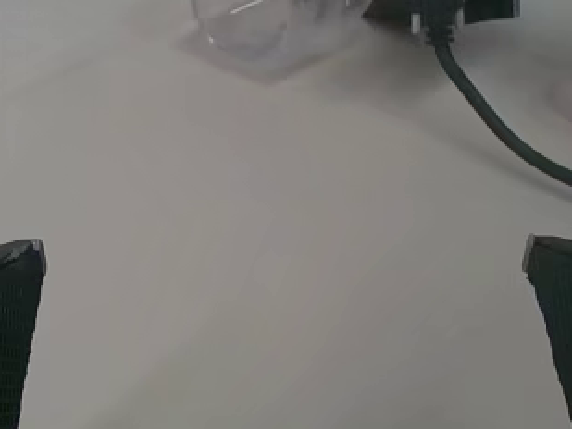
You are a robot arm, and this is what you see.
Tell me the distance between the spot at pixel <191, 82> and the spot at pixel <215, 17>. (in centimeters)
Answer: 3.4 cm
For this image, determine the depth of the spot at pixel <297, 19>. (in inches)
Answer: 12.6 in
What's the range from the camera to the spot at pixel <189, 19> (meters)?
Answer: 0.371 m
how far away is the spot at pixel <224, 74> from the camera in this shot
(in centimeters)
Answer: 33.3 cm
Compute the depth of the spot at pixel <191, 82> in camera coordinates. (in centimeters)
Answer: 32.7 cm
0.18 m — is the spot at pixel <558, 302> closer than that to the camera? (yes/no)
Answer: Yes
